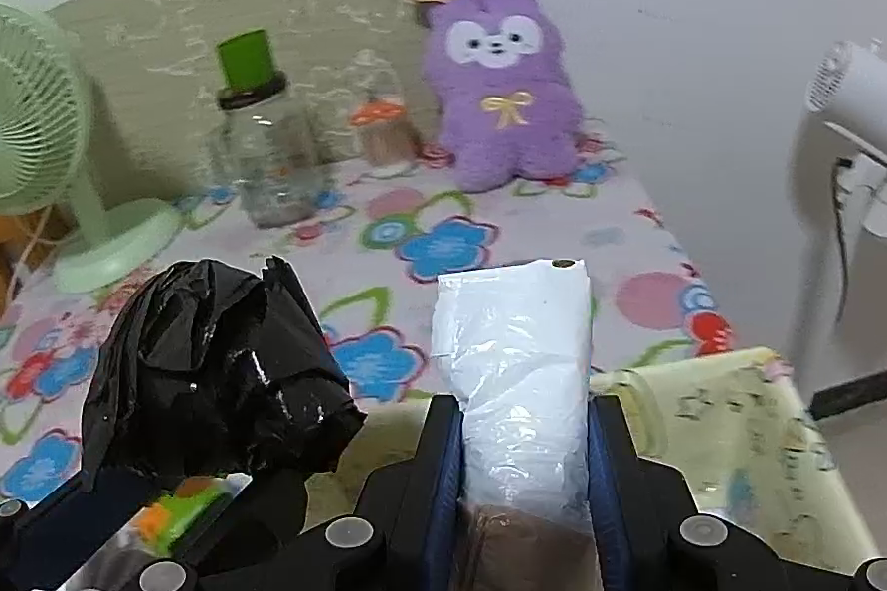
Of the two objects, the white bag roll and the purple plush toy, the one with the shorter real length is the white bag roll.
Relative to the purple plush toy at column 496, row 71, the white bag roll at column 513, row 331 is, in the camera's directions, 0.022m to the right, 0.190m down and 0.429m back.
